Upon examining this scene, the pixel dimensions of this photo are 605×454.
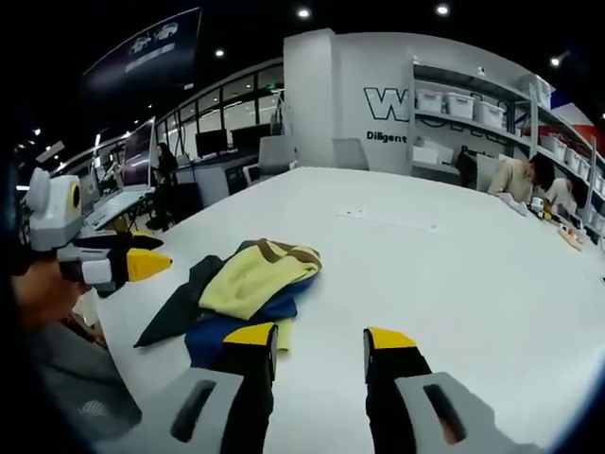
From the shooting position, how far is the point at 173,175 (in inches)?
86.15

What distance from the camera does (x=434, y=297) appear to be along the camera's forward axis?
0.251 m

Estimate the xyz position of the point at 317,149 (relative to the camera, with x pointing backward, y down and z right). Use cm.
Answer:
(-236.9, -111.0, 3.7)

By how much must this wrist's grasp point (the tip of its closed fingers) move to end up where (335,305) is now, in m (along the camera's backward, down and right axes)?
(-0.132, 0.038, 0.017)

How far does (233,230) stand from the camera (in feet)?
1.536

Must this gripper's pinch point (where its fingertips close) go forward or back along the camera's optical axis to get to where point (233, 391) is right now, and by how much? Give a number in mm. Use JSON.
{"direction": "back", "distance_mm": 83}

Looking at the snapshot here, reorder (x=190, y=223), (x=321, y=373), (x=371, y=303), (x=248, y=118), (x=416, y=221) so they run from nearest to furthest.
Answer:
(x=321, y=373) → (x=371, y=303) → (x=416, y=221) → (x=190, y=223) → (x=248, y=118)

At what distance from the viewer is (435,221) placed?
464 mm

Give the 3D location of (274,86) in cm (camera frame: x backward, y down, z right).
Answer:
(-273.8, -266.4, -70.1)

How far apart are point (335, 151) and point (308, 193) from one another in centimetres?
133.4

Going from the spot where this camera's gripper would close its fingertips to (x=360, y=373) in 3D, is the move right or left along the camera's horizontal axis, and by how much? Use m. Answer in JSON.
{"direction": "right", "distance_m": 0.038}

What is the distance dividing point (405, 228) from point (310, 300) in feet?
0.981

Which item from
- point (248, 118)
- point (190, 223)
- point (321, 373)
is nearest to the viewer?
point (321, 373)

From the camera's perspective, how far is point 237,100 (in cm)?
307.2

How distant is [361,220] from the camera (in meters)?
0.480

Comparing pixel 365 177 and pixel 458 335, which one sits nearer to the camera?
pixel 458 335

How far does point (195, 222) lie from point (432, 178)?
7.861 feet

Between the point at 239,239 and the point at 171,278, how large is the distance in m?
0.176

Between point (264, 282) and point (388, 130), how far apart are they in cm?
256.3

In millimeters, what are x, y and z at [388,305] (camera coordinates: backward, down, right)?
(-252, 94, 103)

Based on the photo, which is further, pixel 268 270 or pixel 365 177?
pixel 365 177

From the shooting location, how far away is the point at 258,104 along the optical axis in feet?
9.806

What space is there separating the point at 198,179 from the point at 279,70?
2422 millimetres

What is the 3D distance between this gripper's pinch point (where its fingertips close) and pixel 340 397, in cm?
10.6

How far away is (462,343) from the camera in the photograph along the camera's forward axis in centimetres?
17.3

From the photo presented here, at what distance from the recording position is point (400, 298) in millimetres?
260

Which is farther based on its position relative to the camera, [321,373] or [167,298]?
[167,298]
